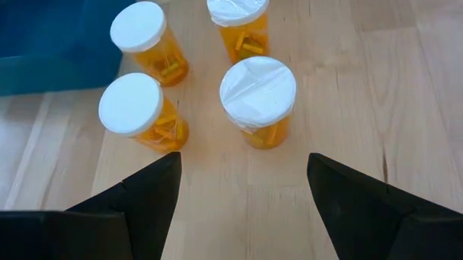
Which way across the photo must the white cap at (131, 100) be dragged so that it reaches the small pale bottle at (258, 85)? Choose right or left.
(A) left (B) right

(B) right

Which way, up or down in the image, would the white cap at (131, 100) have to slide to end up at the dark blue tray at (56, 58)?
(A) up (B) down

(A) up

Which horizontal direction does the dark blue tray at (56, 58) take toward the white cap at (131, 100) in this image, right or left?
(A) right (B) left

(A) right

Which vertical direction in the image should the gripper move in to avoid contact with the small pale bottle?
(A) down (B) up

(A) down

